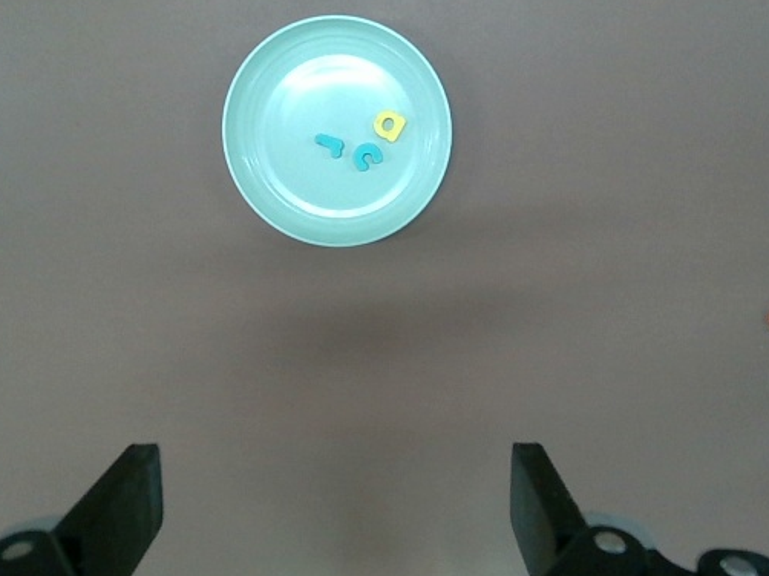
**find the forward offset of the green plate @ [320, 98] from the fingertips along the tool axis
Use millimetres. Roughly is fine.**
373 mm

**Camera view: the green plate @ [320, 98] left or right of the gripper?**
left

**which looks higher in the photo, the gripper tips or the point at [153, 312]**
the point at [153, 312]

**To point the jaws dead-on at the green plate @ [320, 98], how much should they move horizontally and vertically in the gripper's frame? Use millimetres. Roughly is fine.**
left 38 mm, up 147 mm

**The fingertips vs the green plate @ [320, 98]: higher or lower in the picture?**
lower

